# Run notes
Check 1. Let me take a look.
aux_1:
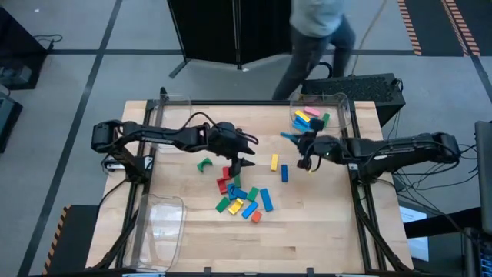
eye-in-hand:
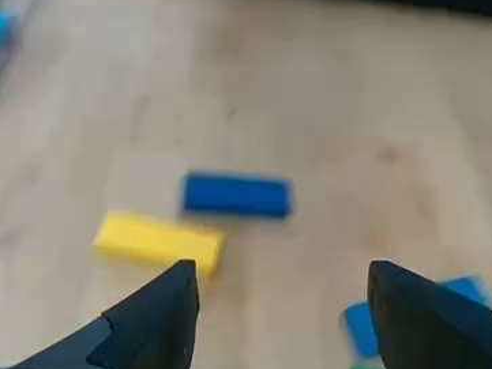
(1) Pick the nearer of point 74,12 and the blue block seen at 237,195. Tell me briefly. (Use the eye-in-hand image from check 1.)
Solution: It's the blue block seen at 237,195.
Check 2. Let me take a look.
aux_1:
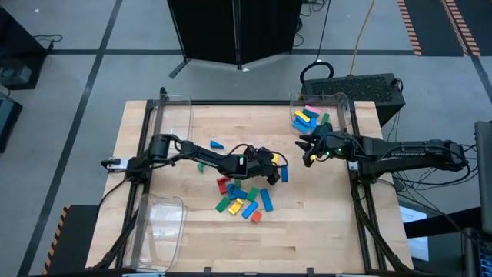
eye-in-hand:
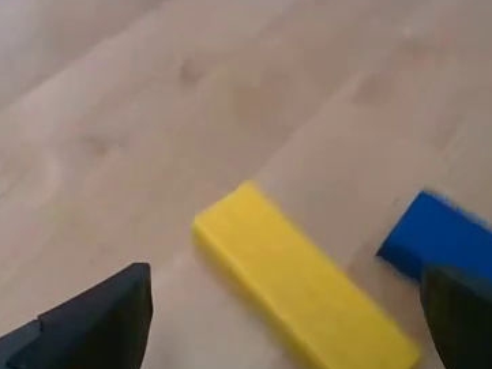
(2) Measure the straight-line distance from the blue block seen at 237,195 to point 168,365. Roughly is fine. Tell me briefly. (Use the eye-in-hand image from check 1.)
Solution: About 0.21 m.
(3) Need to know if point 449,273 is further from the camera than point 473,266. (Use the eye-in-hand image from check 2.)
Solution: no
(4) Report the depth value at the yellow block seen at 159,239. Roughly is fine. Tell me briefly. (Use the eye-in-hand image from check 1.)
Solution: The camera is 0.26 m from the yellow block seen at 159,239.
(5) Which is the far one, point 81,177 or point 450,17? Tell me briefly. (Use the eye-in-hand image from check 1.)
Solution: That would be point 450,17.
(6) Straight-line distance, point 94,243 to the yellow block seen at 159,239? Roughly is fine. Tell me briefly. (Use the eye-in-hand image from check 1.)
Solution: Close to 0.04 m.
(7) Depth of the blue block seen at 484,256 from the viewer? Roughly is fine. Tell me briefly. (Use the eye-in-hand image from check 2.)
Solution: About 0.13 m from the camera.
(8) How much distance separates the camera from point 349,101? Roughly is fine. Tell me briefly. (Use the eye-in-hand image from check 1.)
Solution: Maybe 0.39 m.
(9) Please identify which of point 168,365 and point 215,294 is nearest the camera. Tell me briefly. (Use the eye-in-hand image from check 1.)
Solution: Point 168,365 is nearer the lens.
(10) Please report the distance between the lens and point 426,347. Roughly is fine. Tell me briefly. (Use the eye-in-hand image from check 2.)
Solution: The depth is 0.13 m.
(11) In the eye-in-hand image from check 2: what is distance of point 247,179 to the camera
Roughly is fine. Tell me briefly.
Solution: About 0.16 m from the camera.
